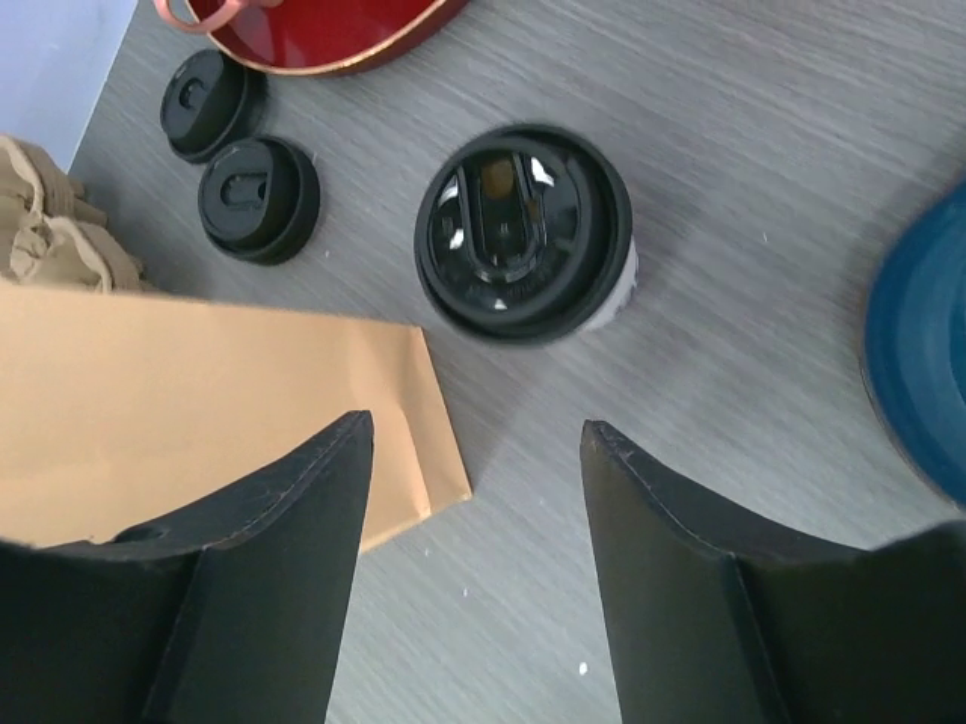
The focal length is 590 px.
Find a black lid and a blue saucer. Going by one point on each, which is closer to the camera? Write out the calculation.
Black lid: pixel (213, 101), depth ≈ 40.2 cm
Blue saucer: pixel (916, 294), depth ≈ 24.7 cm
Depths: 24.7 < 40.2
Closer to the camera: blue saucer
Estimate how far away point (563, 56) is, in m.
0.337
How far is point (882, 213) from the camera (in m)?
0.274
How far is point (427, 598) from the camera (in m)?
0.374
